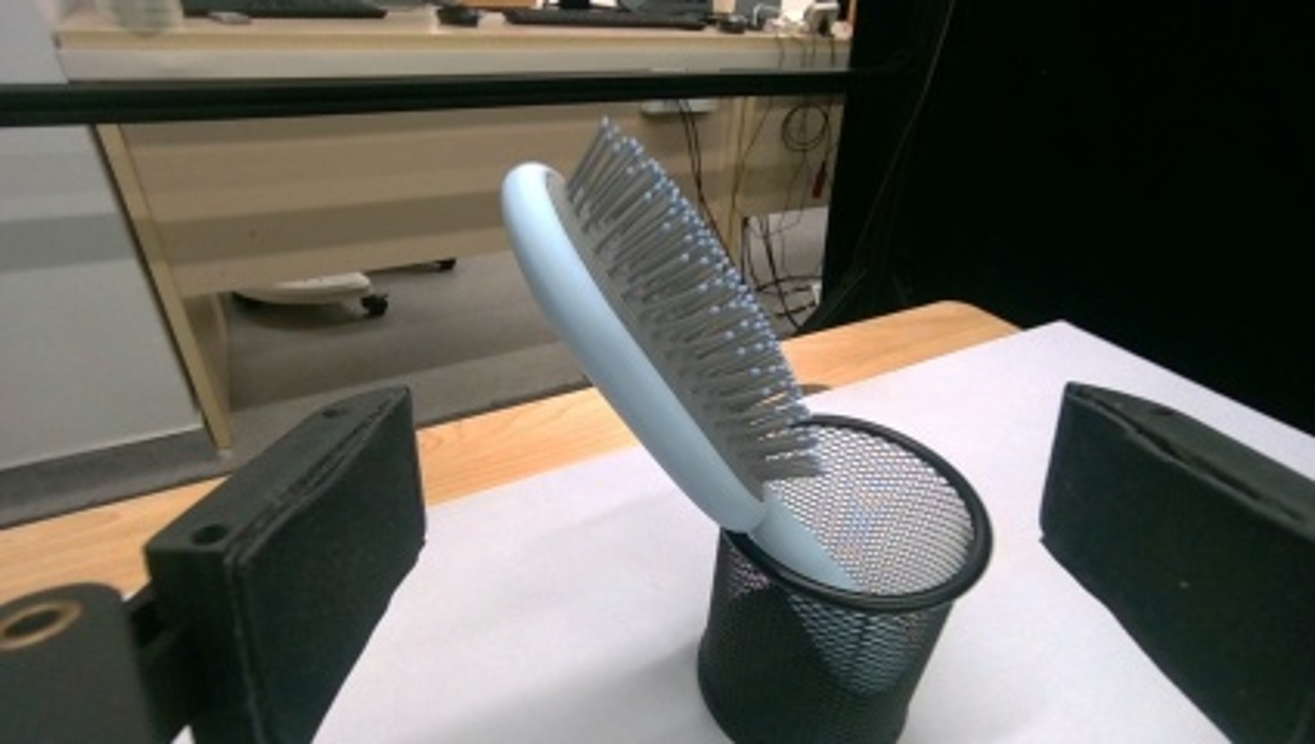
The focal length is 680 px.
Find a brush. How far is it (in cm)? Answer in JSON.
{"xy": [655, 314], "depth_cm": 15.5}
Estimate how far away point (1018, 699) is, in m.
0.266
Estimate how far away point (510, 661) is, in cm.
27.0
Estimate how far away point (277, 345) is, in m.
1.665
